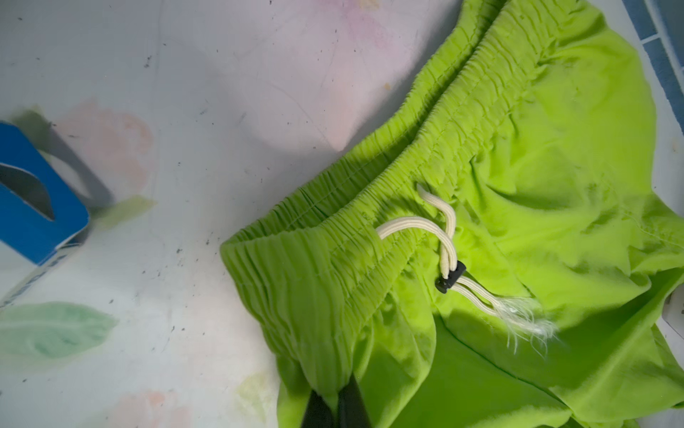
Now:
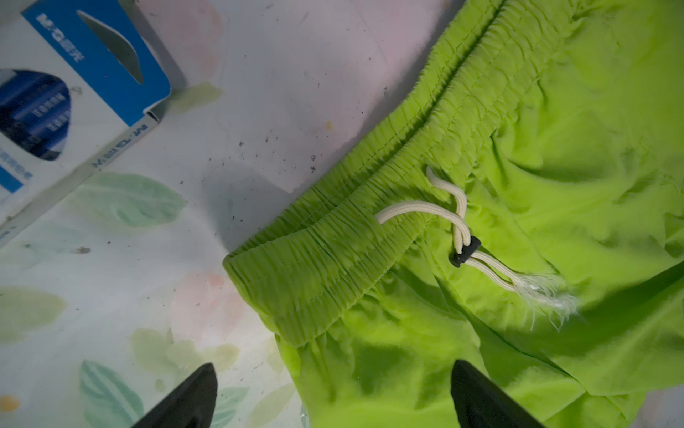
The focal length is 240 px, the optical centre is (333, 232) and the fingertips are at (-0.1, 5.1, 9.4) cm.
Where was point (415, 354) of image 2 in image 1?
out of view
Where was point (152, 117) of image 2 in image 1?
[70, 246]
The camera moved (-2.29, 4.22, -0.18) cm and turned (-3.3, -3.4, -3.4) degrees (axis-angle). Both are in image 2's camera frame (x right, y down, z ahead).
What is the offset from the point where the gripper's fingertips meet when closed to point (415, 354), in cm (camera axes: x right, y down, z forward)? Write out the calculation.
Match in image 1: out of view, so can't triangulate
Depth by eye: about 16.0 cm
Right of the camera: about 5.5 cm
Down from the camera: about 7.5 cm
From the fingertips = (right, down, depth) - fingertips = (5.5, 7.5, 16.0) - (-0.1, 5.1, 9.4) = (5.6, 2.4, 6.6) cm
If I closed now, would that point be between the fingertips? no
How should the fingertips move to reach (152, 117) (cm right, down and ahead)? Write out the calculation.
Match in image 1: (70, 246)
Lens distortion: small, but non-square pixels can throw off triangulation
Depth by eye: about 11.1 cm
Right of the camera: about -8.3 cm
Down from the camera: about -5.0 cm
From the fingertips = (right, down, depth) - fingertips = (-8.3, -5.0, 11.1) - (-0.1, 5.1, 9.4) = (-8.2, -10.1, 1.7) cm
If I closed now, would that point be between the fingertips? no
